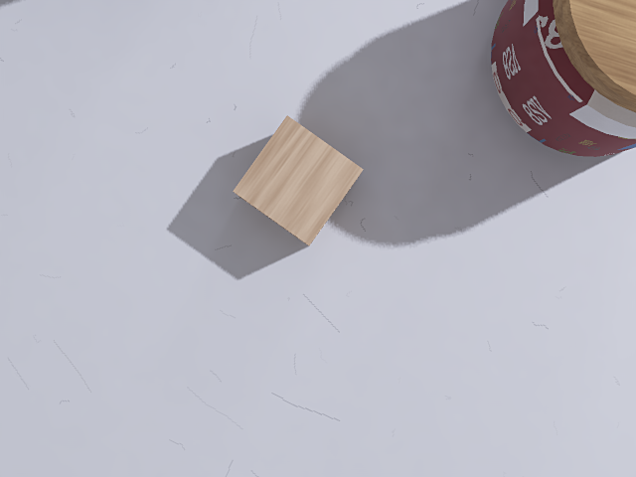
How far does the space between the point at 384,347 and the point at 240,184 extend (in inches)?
3.98

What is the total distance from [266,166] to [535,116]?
113 mm

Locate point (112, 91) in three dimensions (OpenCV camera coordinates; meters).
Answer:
(-0.092, -0.066, 0.434)

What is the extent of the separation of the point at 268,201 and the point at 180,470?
0.131 metres

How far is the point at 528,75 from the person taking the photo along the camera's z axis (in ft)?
1.228

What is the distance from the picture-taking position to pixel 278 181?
1.297 feet

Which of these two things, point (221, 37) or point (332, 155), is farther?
point (221, 37)

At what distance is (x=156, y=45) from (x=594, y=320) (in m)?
0.233

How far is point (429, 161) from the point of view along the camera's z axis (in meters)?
0.435

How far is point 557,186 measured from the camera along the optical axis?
435 millimetres

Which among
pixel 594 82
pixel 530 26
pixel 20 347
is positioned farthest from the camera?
pixel 20 347

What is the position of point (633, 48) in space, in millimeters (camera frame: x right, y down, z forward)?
(105, -63, 321)

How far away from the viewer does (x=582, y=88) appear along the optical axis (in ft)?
1.110

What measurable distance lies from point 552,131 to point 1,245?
0.807 feet

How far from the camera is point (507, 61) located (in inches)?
15.67

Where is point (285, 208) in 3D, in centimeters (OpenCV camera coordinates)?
(-1.3, -1.2, 39.5)

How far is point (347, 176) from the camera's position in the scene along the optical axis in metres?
0.396

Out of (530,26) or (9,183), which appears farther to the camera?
(9,183)

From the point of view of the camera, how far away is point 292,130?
396 mm

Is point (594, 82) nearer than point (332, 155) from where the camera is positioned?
Yes

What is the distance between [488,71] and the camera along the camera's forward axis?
0.436m

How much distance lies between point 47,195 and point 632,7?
0.259 meters

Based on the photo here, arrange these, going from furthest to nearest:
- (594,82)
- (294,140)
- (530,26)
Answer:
1. (294,140)
2. (530,26)
3. (594,82)
